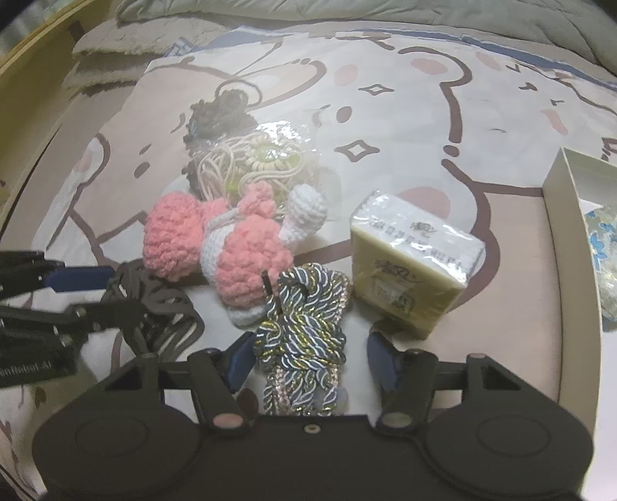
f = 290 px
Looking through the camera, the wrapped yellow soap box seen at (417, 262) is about 10.4 cm away.
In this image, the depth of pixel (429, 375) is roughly 7.7 cm.
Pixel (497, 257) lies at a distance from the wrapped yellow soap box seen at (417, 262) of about 10.8 cm.
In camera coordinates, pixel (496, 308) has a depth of 15.5 cm.
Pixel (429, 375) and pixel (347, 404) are 8.9 cm apart.
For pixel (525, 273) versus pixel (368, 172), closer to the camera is pixel (525, 273).
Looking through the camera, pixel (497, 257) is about 16.9 cm away.
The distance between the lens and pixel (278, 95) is 28.8 cm.
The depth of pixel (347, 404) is 15.1 cm.
